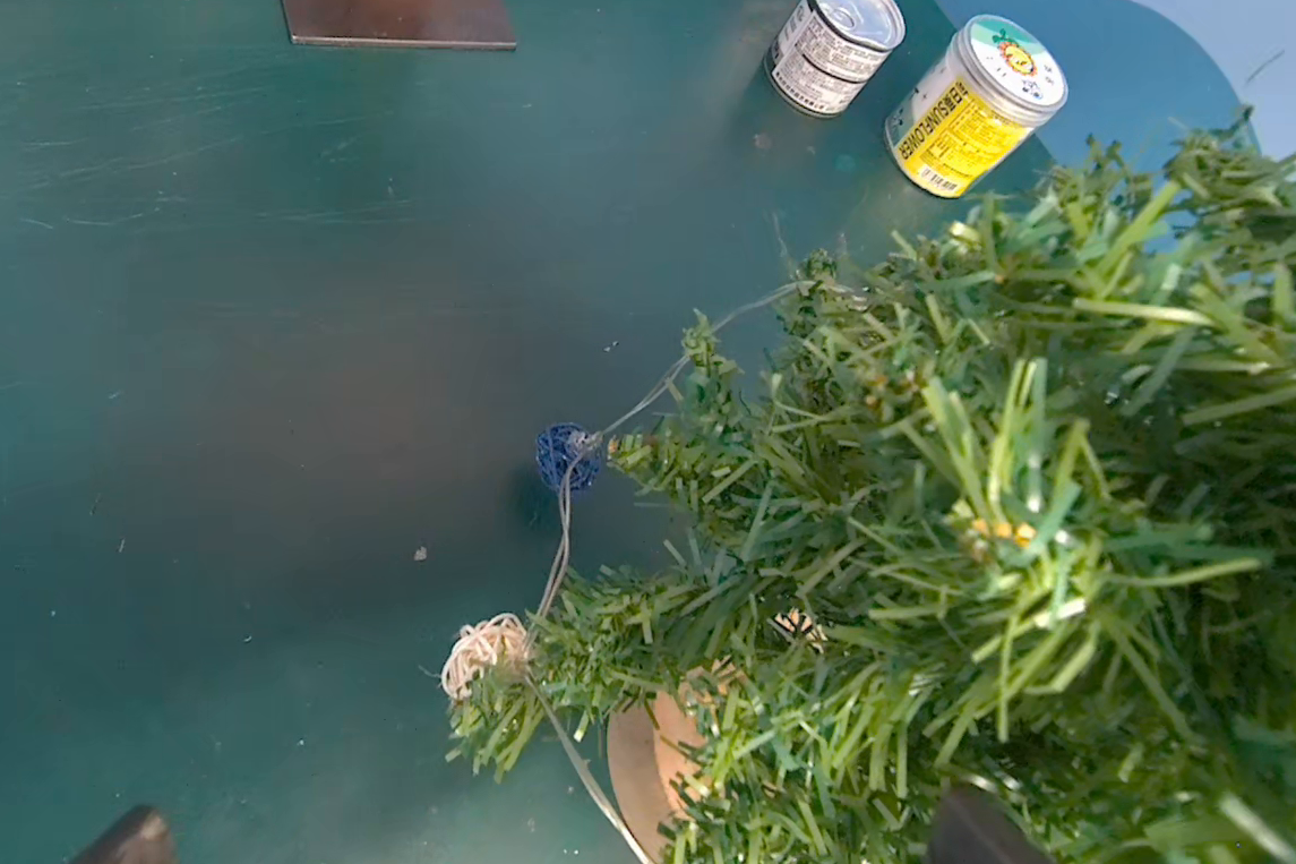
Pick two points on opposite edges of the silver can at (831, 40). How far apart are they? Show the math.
True span ≈ 6.8 cm
Endpoints: (794, 11), (872, 74)
Span in pixels = sqrt((872 - 794)^2 + (74 - 11)^2) = 100 px
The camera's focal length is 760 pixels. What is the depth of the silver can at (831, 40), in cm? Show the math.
Distance = focal length * true span / span in pixels = 760 * 6.8 / 100 = 51.7 cm
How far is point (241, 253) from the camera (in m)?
0.370
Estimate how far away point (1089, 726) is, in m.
0.113
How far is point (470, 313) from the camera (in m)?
0.396
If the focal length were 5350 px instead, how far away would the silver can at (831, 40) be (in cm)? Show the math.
Distance = focal length * true span / span in pixels = 5350 * 6.8 / 100 = 363.8 cm
